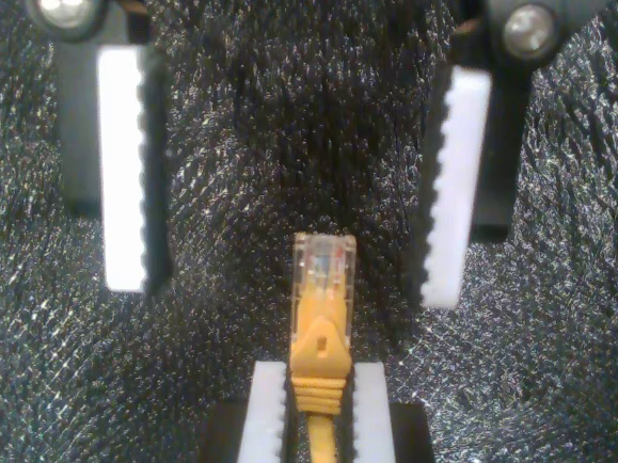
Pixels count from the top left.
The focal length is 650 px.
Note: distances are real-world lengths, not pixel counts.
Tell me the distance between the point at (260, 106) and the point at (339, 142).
2.1 in.
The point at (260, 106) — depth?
15.8 in.
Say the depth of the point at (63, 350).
16.2 in.
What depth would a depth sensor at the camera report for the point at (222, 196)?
15.8 in.
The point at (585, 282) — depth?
15.2 in.
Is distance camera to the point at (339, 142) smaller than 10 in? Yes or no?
No.
